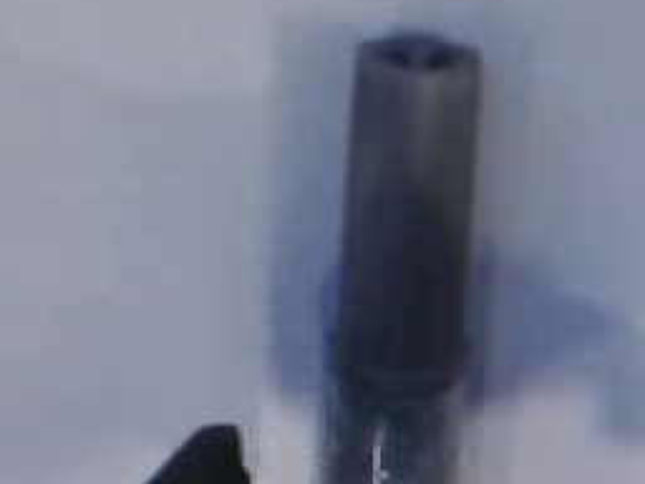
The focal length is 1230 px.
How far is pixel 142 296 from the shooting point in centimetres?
13.5

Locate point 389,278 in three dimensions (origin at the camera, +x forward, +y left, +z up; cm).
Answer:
(11.8, -0.6, -0.3)

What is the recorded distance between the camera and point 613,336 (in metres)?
0.129

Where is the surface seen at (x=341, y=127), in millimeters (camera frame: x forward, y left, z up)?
(123, -2, 11)

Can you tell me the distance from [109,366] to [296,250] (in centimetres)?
2.6

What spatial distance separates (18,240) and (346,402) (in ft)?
0.127

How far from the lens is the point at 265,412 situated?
0.139 metres

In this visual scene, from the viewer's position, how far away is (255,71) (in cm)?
12.3

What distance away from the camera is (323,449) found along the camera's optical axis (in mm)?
137

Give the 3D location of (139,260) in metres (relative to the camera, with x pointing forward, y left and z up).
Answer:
(0.133, 0.019, -0.002)

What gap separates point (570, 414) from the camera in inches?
5.25

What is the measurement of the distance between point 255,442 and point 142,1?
5.0 cm

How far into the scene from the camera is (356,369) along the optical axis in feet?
0.402

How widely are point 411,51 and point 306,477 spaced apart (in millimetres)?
52

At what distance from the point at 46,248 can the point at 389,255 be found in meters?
0.039

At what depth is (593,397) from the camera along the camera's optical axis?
0.433 feet

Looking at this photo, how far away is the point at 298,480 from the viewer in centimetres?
14.1

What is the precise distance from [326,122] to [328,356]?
0.024m

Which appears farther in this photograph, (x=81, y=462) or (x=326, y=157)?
(x=81, y=462)
